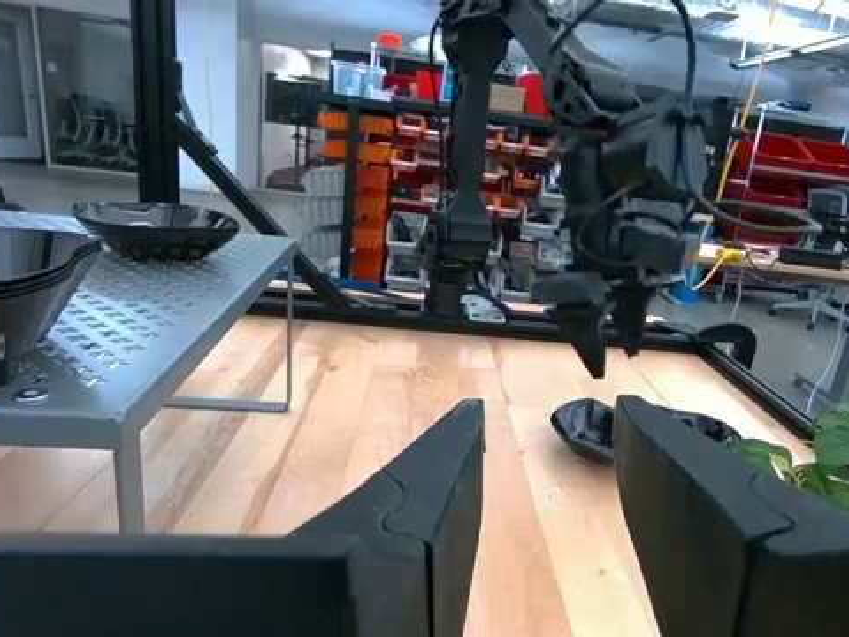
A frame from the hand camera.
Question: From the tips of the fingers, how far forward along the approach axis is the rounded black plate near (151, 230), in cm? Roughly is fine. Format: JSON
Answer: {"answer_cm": 26}

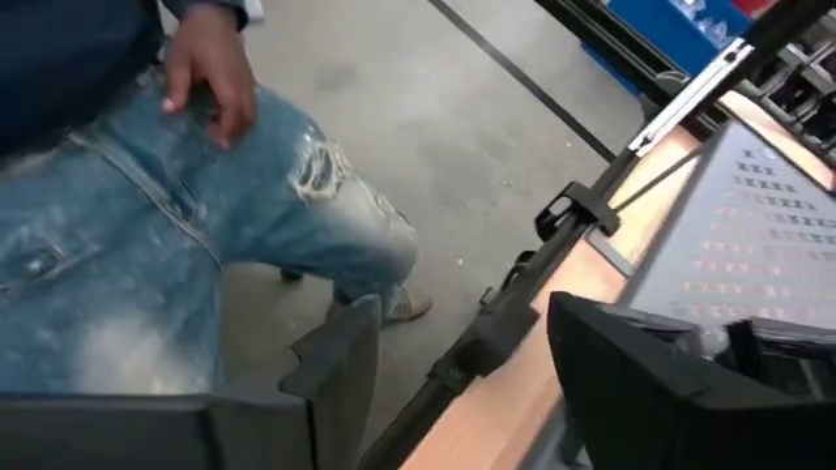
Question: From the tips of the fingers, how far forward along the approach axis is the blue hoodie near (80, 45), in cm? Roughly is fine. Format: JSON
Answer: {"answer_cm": 24}

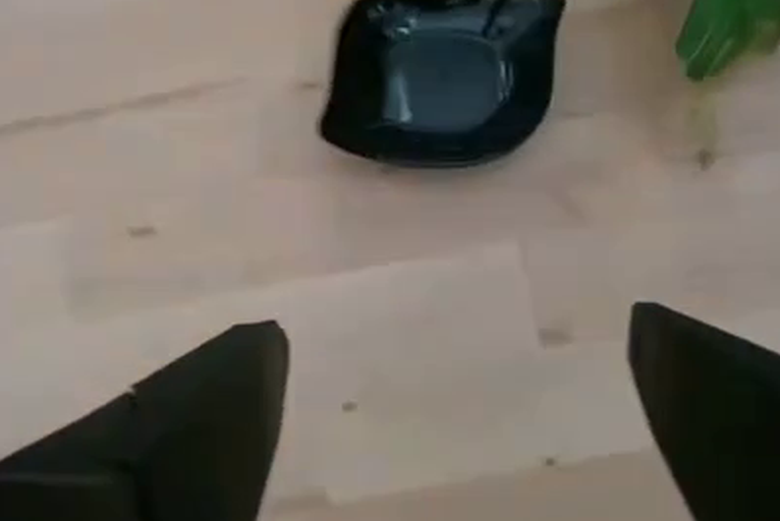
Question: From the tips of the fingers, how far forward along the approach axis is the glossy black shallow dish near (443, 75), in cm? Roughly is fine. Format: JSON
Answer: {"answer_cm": 17}

